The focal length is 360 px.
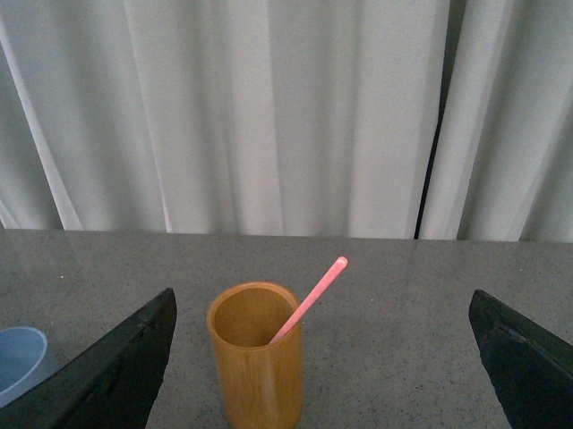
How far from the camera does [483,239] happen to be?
2.122 ft

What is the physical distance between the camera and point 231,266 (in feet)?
1.892

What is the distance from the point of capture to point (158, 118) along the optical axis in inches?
21.55

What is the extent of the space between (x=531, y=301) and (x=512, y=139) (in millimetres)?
247

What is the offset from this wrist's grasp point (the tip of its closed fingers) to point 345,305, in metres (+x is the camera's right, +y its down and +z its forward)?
(0.073, 0.098, 0.395)

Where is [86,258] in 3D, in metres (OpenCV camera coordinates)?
(-0.343, 0.068, 0.606)

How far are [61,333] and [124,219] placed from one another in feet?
0.916

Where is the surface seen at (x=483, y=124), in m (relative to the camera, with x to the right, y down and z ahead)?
(0.302, -0.145, 0.545)

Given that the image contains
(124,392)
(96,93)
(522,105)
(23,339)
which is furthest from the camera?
(96,93)

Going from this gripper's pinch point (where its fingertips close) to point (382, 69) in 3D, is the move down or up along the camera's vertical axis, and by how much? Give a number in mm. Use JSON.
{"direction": "up", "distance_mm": 234}

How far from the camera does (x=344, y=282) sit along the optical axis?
0.538 metres

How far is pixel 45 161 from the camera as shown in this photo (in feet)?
1.950

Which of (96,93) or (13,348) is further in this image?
(96,93)

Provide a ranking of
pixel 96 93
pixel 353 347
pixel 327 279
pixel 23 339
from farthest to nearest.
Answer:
pixel 96 93
pixel 353 347
pixel 23 339
pixel 327 279

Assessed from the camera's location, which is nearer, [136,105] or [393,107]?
[393,107]

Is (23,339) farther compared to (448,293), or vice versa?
(448,293)

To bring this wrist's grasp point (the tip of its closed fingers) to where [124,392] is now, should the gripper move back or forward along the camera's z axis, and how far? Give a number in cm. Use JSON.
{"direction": "back", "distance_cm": 2.7}

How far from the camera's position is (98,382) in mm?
66

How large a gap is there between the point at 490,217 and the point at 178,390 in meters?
0.565

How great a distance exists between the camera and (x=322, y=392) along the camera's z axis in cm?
37.9

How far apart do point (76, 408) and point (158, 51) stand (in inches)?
20.96

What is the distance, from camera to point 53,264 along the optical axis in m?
0.591

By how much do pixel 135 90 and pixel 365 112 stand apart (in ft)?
1.178

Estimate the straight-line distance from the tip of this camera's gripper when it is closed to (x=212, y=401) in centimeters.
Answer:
33.2

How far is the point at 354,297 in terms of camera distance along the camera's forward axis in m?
0.510

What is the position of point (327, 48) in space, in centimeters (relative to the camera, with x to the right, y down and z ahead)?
(5.7, -24.3, 50.6)

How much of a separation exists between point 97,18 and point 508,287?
2.352 feet
